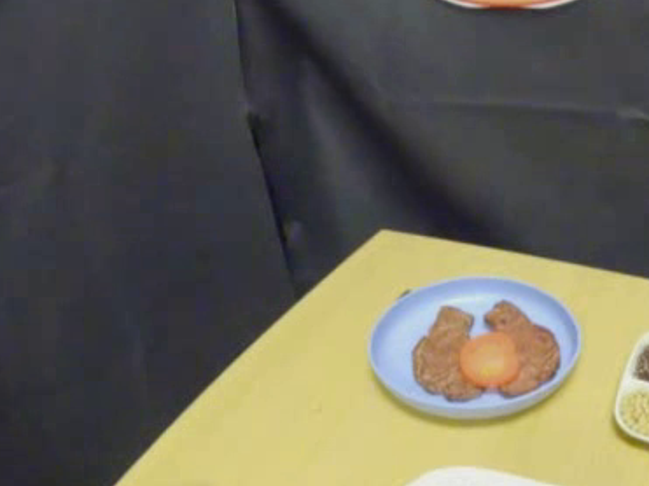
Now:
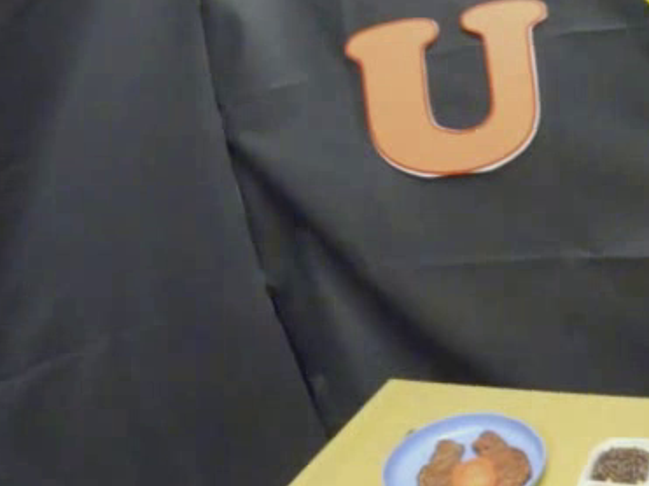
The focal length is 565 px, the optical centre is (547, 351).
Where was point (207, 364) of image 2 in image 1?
[166, 207]
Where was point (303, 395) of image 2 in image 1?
[274, 245]
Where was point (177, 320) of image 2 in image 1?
[139, 154]
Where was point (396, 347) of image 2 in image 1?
[393, 192]
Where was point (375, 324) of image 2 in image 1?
[371, 164]
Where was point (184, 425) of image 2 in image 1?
[130, 280]
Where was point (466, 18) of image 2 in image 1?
out of view
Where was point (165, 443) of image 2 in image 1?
[105, 301]
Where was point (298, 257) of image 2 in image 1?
[293, 89]
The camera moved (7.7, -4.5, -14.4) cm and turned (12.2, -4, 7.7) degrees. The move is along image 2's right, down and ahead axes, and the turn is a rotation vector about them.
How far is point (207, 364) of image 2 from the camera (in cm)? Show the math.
Same point in image 1: (166, 207)
Lens distortion: too large to triangulate
Depth by eye ≈ 85.4 cm
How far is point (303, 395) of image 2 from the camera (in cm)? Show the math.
Same point in image 1: (274, 245)
Lens distortion: too large to triangulate
Depth by eye ≈ 105.1 cm
